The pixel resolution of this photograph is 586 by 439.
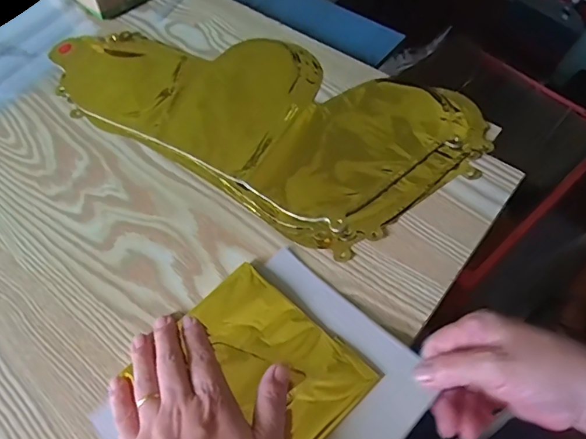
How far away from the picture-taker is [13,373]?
34.0 centimetres

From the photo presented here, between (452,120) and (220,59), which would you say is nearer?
(452,120)

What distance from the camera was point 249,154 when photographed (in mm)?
448

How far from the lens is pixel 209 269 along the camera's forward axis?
38.3 cm

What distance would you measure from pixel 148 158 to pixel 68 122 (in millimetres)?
107

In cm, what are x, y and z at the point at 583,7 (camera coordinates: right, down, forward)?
(121.5, -88.4, 187.9)

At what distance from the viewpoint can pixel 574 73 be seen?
1665 millimetres

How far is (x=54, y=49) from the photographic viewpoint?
0.520 metres

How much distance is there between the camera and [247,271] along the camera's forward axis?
0.369 m

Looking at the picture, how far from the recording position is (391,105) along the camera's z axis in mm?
476

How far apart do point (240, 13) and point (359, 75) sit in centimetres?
18.7

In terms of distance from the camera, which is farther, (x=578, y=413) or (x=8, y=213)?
(x=8, y=213)

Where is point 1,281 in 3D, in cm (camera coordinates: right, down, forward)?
(-24.7, 5.3, 38.2)

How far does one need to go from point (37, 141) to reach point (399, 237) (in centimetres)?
37.8

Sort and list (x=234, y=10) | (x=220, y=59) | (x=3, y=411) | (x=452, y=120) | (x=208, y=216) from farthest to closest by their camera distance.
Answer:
(x=234, y=10) > (x=220, y=59) > (x=452, y=120) > (x=208, y=216) > (x=3, y=411)

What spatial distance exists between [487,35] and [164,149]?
5.978 feet

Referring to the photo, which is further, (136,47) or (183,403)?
(136,47)

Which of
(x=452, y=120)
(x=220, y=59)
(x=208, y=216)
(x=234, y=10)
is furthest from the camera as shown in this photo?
(x=234, y=10)

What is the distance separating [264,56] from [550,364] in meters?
0.426

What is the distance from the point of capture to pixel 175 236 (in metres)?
0.401

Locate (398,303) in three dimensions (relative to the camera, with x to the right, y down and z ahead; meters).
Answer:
(0.085, 0.068, 0.362)

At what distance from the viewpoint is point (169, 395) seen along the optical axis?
0.960 ft

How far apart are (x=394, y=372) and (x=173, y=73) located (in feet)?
1.290
